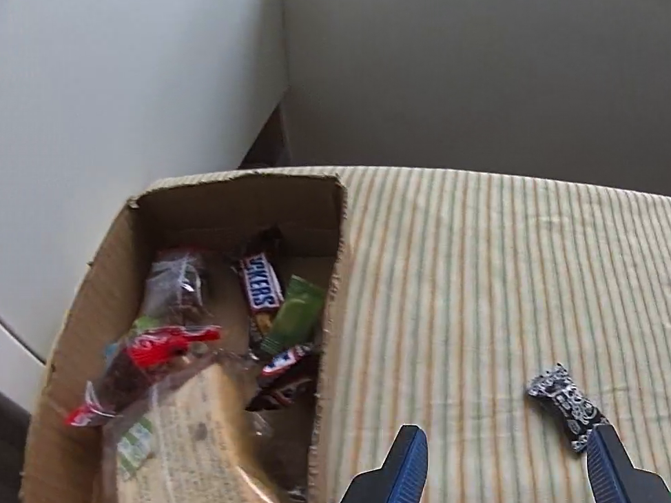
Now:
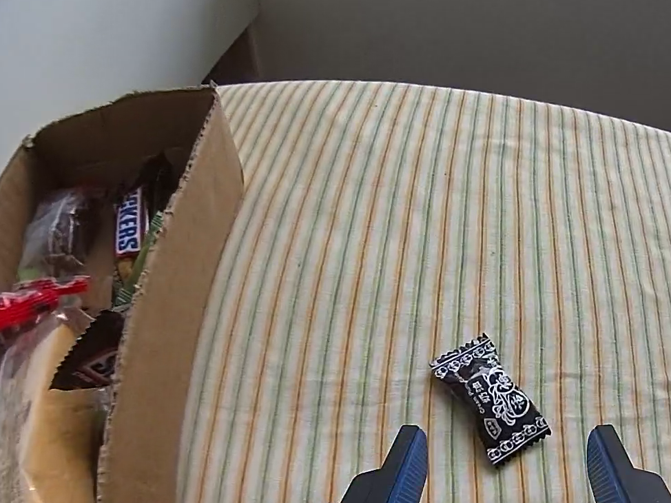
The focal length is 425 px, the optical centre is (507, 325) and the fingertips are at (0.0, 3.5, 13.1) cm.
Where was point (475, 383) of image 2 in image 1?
[558, 397]
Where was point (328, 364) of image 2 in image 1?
[448, 391]
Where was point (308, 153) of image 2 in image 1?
[400, 231]
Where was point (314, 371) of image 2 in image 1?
[438, 397]
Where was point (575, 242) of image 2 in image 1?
[611, 293]
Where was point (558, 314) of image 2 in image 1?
[606, 346]
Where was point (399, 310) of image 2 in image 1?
[495, 349]
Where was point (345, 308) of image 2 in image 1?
[455, 349]
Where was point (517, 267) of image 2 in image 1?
[574, 315]
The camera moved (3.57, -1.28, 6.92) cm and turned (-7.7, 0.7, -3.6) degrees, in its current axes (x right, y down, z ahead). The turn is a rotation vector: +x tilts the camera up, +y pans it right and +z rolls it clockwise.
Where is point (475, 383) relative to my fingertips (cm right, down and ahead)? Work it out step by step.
Same point in image 1: (558, 397)
Lens distortion: small
Corrected for the turn = (558, 397) rotated by (7.7, -0.7, 3.6) degrees = (549, 342)
Disparity in x = 549 − 475 = 74 px
Pixels from centre = 549 − 507 = 42 px
Depth = (focal length × move right − pixels from centre × move ahead) ÷ disparity = (425 × 3.57 − 42 × 6.92) ÷ 74 = (1517.25 − 290.64) ÷ 74 = 1226.61 ÷ 74 = 16.6 cm
Right of the camera = (x − centre x) × depth ÷ focal length = (475 − 507) × 16.6 ÷ 425 = -1.2 cm
Down from the camera = (y − centre y) × depth ÷ focal length = (383 − 325) × 16.6 ÷ 425 = 2.3 cm
Offset = (right, down, depth) − fingertips = (-1.2, 2.3, 16.6) − (0.0, 3.5, 13.1) = (-1.2, -1.2, 3.5) cm
Is that point where the fingertips would close? no
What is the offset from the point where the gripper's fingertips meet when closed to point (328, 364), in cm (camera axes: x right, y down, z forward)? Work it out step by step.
Same point in image 1: (448, 391)
Lens distortion: too large to triangulate
Depth ≈ 15.8 cm
Right of the camera ≈ -7.1 cm
Down from the camera ≈ 1.5 cm
Offset = (right, down, depth) − fingertips = (-7.1, 1.5, 15.8) − (0.0, 3.5, 13.1) = (-7.1, -2.0, 2.7) cm
Is that point where the fingertips would close? no
